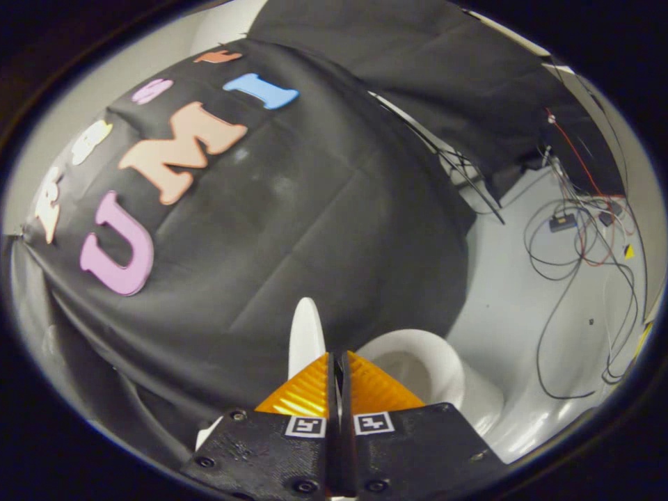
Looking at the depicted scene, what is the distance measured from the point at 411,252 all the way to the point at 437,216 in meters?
0.191

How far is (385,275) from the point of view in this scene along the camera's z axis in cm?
59.6

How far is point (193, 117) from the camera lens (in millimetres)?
537

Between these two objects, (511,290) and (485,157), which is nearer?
(511,290)

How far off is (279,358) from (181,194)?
0.593m

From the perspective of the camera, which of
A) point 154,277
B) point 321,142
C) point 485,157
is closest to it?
point 154,277

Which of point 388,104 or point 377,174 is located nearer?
point 377,174

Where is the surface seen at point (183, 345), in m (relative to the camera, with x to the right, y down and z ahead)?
(-0.433, 0.304, 0.470)

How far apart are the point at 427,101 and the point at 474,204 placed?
0.620 meters

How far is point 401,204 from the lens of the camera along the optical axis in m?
0.634

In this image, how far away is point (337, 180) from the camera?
0.601 metres

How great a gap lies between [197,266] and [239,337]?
9.30 inches

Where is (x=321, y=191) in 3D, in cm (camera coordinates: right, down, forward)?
(-3.4, -18.2, 58.9)

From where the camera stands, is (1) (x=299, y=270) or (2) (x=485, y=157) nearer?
(1) (x=299, y=270)

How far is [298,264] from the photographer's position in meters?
0.553

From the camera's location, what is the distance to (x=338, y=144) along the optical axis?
0.620 metres

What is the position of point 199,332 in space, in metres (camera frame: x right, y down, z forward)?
(-0.368, 0.250, 0.487)

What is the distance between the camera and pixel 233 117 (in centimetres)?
57.0

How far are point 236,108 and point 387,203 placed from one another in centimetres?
65.5

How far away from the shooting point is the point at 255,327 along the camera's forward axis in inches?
20.28

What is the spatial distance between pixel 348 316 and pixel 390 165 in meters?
0.535

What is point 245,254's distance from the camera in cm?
53.6

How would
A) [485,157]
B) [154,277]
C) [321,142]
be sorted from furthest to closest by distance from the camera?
[485,157]
[321,142]
[154,277]
